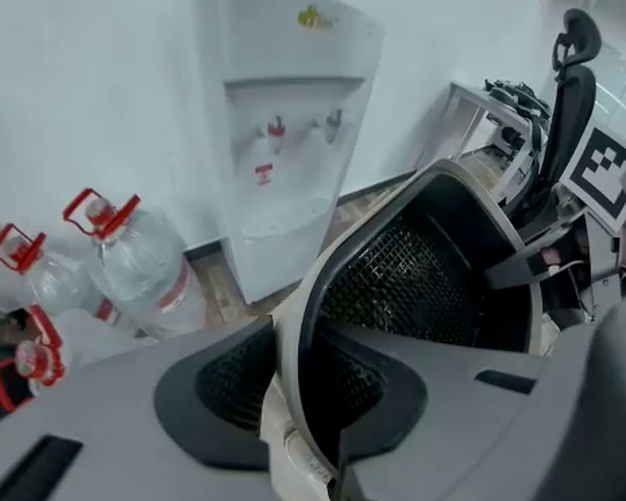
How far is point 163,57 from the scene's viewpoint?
0.787ft

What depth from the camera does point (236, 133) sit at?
0.240 m

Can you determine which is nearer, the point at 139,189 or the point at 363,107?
the point at 363,107

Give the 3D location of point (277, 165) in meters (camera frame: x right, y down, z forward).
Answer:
(-0.066, -0.160, 0.357)

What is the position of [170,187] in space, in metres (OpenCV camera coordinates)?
(-0.429, -0.182, 0.503)

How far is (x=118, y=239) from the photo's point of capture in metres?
0.343

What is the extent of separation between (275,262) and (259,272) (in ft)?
0.187

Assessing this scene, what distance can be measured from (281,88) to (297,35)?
0.071m

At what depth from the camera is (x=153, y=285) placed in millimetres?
440

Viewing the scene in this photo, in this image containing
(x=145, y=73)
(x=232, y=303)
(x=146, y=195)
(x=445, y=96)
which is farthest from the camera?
(x=445, y=96)

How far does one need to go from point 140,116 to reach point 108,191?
0.242 meters

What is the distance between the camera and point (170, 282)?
0.495 metres

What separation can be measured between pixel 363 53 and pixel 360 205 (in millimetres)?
1002

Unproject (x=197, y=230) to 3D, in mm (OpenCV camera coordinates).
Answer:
(-442, -68, 704)

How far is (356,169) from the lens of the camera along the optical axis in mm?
1008

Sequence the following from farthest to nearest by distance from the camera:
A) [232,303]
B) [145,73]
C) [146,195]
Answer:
[232,303] > [146,195] > [145,73]

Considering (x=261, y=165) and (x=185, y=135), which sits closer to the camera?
(x=261, y=165)

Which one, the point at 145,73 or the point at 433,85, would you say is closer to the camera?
the point at 145,73

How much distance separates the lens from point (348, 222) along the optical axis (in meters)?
1.116

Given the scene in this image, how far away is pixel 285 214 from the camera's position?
1.504 ft

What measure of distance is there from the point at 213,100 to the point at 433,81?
46.51 inches

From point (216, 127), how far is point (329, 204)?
373 mm

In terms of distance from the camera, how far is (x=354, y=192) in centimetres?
116.4
